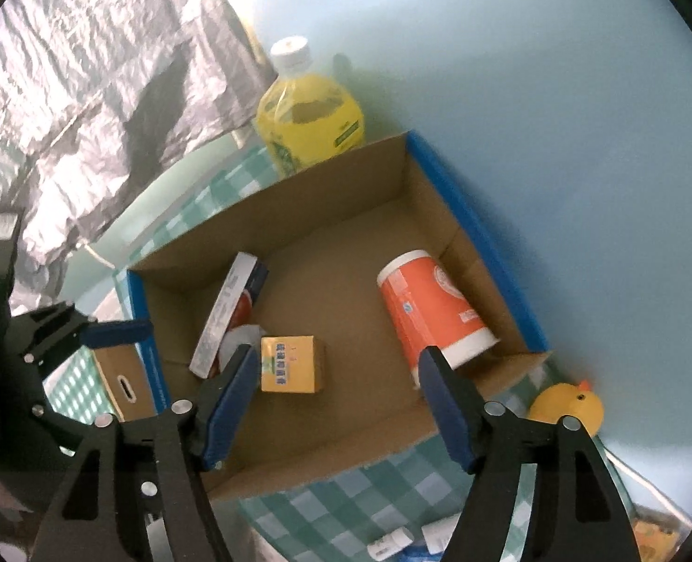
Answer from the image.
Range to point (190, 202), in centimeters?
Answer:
33.2 centimeters
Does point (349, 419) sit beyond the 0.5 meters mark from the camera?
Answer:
no
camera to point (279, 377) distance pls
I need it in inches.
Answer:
8.7 inches
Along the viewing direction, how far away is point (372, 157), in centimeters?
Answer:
22.4 centimeters
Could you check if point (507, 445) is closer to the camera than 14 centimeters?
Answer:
yes
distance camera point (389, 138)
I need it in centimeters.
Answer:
20.9 centimeters
